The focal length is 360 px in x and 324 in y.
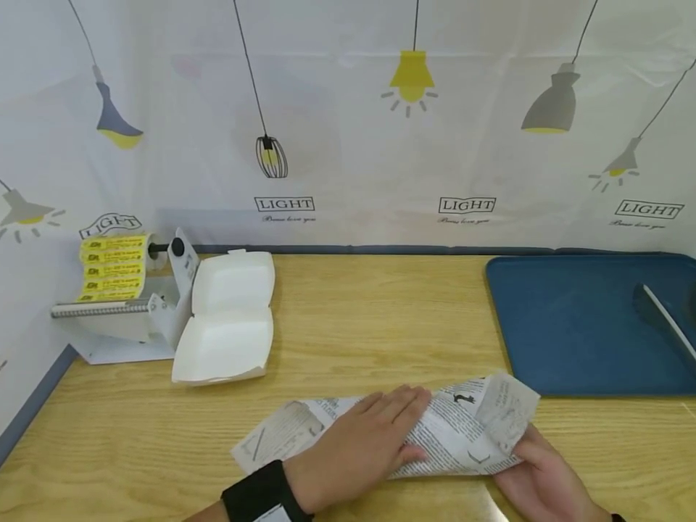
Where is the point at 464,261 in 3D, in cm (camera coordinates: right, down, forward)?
(20.9, 0.2, 63.3)

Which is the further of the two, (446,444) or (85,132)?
(85,132)

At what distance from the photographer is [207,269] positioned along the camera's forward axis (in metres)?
0.617

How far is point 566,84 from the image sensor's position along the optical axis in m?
0.420

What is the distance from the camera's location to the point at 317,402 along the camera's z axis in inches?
17.49

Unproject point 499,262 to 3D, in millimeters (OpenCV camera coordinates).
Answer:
(266, 3, 617)

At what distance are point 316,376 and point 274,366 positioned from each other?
0.063m

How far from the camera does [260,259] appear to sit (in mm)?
624

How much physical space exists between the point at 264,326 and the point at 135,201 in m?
0.287

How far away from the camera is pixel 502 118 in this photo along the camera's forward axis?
0.461 meters

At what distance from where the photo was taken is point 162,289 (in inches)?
25.42

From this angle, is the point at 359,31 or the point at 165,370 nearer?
the point at 359,31

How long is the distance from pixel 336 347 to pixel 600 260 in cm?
48.8

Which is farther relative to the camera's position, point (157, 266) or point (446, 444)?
point (157, 266)

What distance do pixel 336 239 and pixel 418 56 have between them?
344 millimetres

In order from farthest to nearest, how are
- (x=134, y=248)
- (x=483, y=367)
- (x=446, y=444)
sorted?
(x=134, y=248), (x=483, y=367), (x=446, y=444)

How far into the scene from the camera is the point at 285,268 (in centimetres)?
66.5

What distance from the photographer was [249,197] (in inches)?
23.11

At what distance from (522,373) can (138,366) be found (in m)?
0.540

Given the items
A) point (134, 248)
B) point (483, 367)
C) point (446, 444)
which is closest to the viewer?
point (446, 444)

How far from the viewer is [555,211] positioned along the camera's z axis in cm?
56.5

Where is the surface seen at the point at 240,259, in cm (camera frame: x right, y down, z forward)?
(-17.7, -0.3, 62.5)

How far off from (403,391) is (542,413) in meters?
0.185
